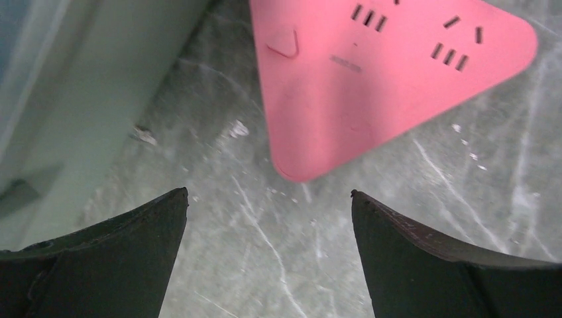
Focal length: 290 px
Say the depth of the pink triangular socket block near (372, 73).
About 13.6 cm.

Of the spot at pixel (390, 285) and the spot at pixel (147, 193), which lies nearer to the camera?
The spot at pixel (390, 285).

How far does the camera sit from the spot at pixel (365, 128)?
About 13.9 cm.

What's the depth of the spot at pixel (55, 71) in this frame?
About 9.9 cm.

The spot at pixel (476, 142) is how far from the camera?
About 17.1 cm.

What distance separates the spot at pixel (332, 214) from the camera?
About 19.9 cm.

